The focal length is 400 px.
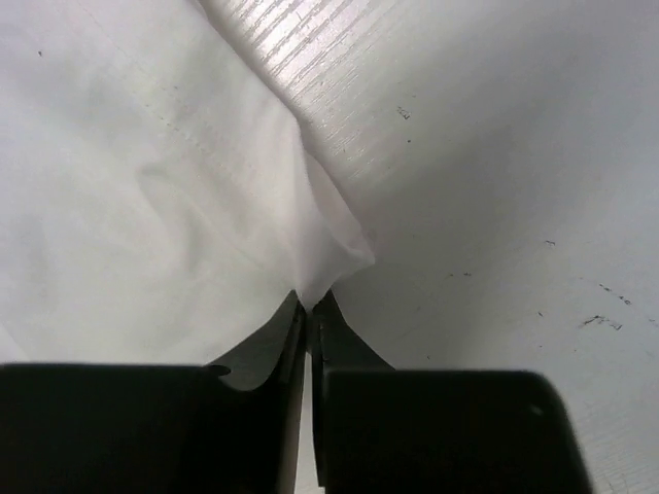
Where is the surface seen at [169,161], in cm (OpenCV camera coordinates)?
(-5.3, -3.0, 13.2)

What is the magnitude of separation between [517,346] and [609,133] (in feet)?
0.26

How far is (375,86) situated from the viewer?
0.12 meters

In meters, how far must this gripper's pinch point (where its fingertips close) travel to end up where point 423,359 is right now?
0.05

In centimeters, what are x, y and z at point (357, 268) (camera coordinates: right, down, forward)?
(1.0, 0.5, 13.8)

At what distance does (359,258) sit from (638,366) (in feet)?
0.38

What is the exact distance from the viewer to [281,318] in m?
0.11

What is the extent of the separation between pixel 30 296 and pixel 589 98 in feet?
0.68

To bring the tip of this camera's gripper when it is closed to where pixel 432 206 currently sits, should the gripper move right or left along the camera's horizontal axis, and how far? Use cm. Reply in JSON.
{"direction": "right", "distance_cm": 4.0}

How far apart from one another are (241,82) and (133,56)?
34 mm

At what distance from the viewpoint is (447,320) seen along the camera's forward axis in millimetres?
150

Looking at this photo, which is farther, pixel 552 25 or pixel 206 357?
pixel 206 357

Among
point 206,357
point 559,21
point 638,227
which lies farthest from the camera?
point 206,357

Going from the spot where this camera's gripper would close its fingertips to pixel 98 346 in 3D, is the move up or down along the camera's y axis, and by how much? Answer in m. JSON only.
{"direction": "down", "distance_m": 0.022}

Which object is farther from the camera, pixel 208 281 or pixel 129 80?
pixel 208 281

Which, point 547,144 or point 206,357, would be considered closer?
point 547,144

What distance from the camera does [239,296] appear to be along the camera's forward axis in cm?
15.0

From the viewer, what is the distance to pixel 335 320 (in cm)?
10.8

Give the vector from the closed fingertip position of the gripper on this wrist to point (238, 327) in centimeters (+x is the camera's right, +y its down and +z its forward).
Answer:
(-2.9, 1.2, 0.6)

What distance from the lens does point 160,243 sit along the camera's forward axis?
144mm

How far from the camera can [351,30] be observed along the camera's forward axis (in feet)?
0.38

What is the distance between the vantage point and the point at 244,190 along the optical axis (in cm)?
13.4

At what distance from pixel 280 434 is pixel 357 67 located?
0.10 metres

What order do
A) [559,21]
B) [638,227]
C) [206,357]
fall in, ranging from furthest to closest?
[206,357] → [638,227] → [559,21]

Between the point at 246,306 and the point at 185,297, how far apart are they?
2.3cm

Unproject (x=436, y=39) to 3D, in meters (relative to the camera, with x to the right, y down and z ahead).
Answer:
(0.030, -0.061, 0.114)

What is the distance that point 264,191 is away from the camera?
13.4 centimetres
